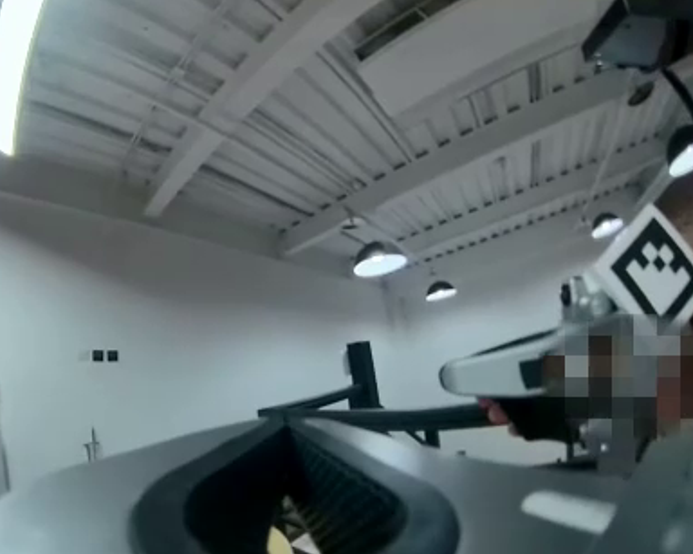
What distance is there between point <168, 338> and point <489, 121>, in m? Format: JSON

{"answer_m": 3.39}

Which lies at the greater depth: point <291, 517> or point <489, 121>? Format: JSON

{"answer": "point <489, 121>"}

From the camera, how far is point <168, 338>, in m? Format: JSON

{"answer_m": 1.89}

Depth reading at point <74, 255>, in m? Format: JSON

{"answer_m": 1.37}

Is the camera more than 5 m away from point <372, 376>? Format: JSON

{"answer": false}

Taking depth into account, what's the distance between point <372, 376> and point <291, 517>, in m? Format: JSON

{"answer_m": 1.16}

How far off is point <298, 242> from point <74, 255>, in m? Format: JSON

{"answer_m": 2.34}

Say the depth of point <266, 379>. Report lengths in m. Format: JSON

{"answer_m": 2.65}

